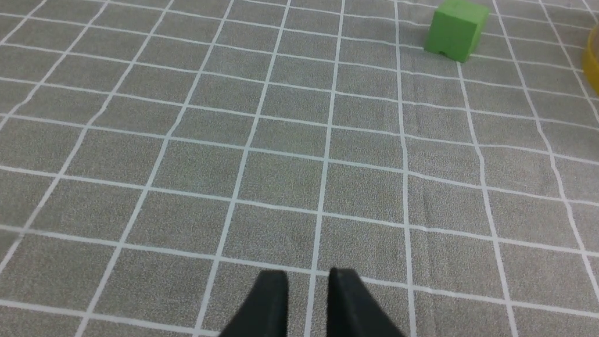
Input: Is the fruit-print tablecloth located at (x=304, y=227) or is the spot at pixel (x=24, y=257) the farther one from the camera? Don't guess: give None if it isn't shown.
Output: None
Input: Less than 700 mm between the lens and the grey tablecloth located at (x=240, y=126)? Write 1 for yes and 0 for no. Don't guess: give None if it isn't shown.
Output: 1
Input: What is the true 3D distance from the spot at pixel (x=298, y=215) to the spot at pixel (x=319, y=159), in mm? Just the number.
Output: 48
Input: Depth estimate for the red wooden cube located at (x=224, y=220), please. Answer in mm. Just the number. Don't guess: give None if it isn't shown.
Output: None
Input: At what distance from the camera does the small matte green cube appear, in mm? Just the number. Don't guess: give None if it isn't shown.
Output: 411
